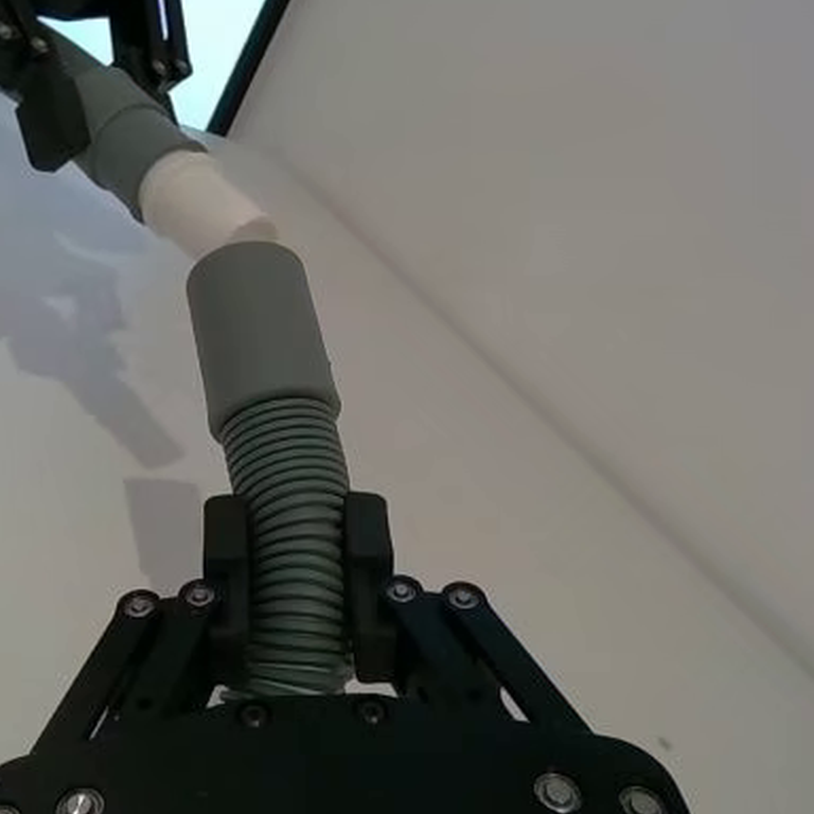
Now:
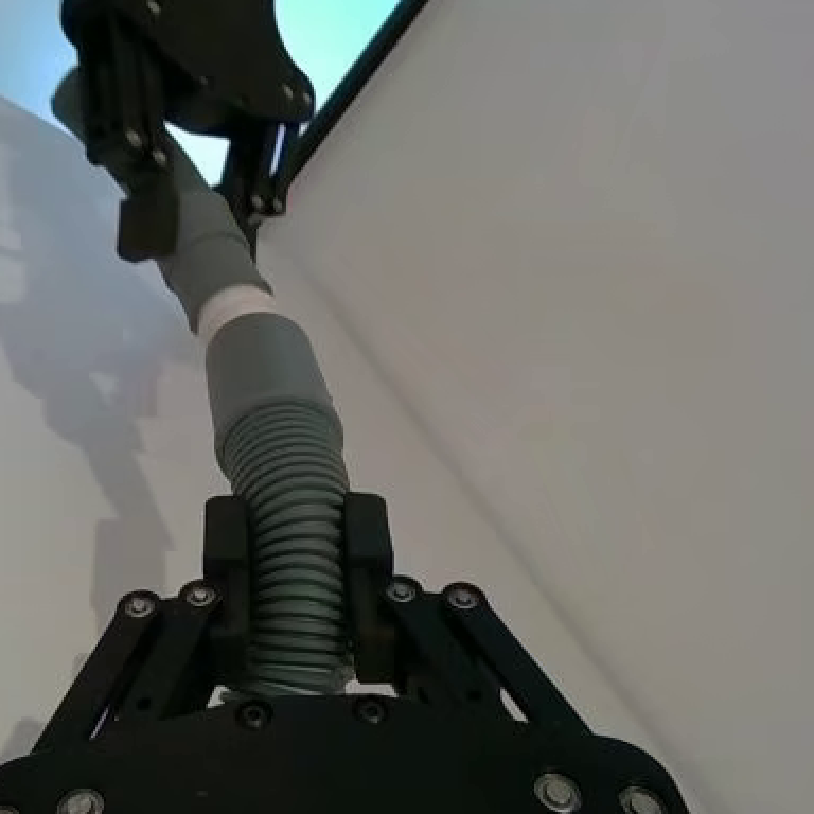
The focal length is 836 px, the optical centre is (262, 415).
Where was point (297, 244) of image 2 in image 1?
[265, 139]
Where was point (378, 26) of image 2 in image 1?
out of view
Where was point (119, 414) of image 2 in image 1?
[88, 342]
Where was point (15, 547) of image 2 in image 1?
out of view
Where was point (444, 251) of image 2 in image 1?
[416, 111]
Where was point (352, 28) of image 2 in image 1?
out of view
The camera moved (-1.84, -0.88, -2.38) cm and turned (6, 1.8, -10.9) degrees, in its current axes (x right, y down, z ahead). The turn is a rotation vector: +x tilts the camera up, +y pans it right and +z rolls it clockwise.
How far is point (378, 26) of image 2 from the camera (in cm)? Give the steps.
In image 1: out of view, so can't triangulate
Depth by eye ~ 104.3 cm
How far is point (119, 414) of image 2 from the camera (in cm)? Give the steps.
In image 1: (88, 342)
Lens distortion: small
With the camera's turn undone = (88, 342) rotated by (-6, -1.8, 10.9) degrees = (70, 395)
Disparity in x = 70 - 119 = -49 px
Pixels from centre = 70 - 262 = -192 px
Depth = (focal length * move right - pixels from centre * move ahead) / disparity = (836 * (-1.84) - (-192) * (-2.38)) / (-49) = (-1538.24 - 456.96) / (-49) = -1995.2 / (-49) = 40.7 cm
